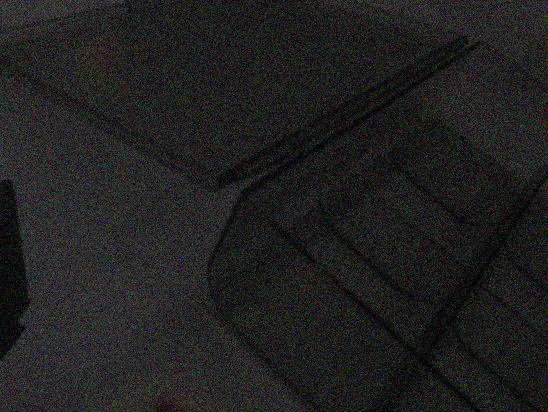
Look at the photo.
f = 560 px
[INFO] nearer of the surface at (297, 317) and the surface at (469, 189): surface at (297, 317)
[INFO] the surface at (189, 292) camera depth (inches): 6.6
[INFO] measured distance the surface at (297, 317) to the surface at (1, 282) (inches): 3.4
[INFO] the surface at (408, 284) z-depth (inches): 8.0
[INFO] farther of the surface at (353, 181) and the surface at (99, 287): surface at (353, 181)
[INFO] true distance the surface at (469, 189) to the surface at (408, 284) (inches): 3.1
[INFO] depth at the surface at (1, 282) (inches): 3.0
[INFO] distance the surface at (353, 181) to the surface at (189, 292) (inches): 3.7
